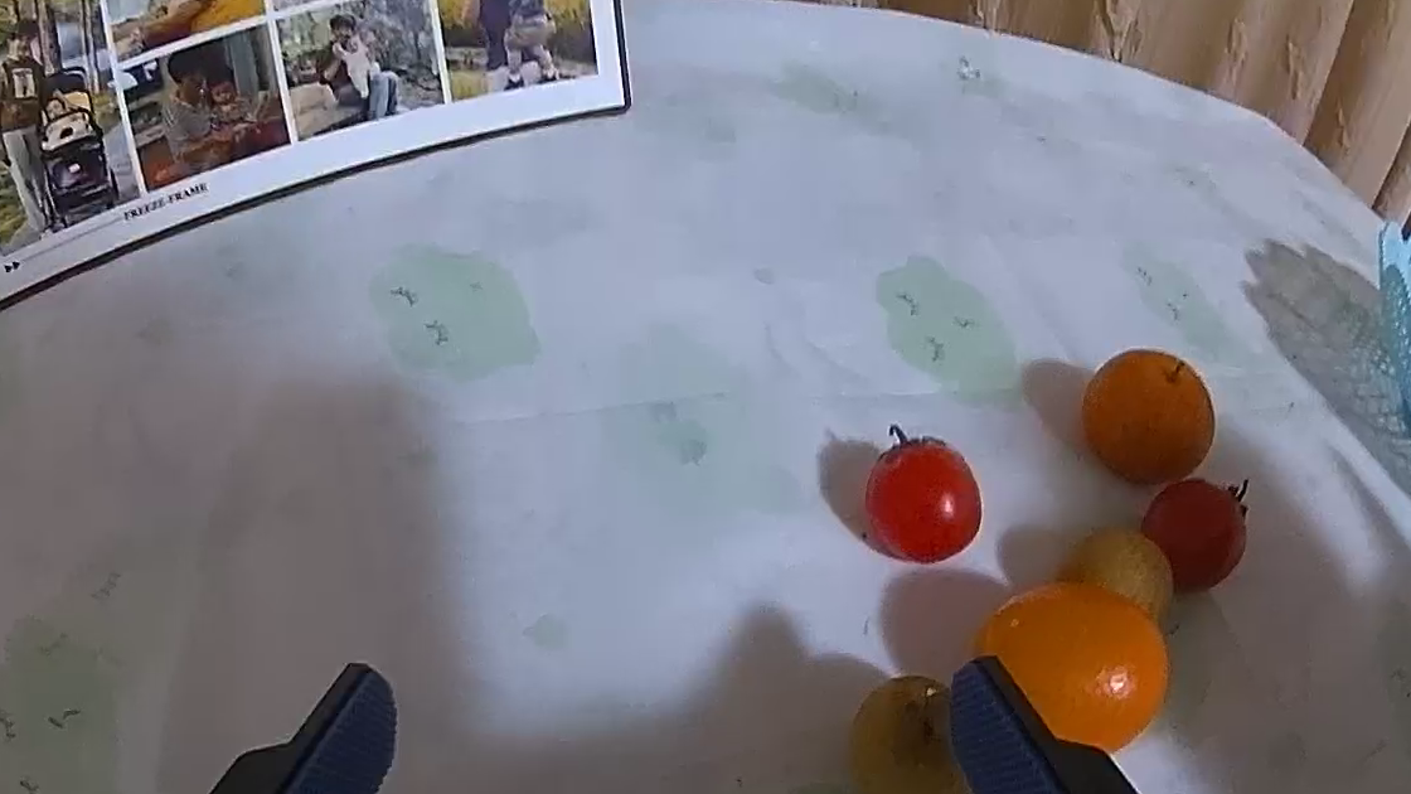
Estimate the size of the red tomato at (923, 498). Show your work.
True span ≈ 2.8 cm
Opposite edges: (903, 561), (943, 442)
Apparent span = √((943 − 903)² + (561 − 442)²) = 126 px
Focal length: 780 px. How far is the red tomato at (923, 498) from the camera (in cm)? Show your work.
Depth = focal length × true span ÷ apparent span = 780 × 2.8 ÷ 126 = 17.3 cm
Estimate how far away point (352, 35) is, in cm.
25.4
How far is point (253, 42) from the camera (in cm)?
23.5
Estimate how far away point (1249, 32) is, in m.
0.594
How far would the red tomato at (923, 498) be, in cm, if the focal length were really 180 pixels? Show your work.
Depth = focal length × true span ÷ apparent span = 180 × 2.8 ÷ 126 = 4.0 cm
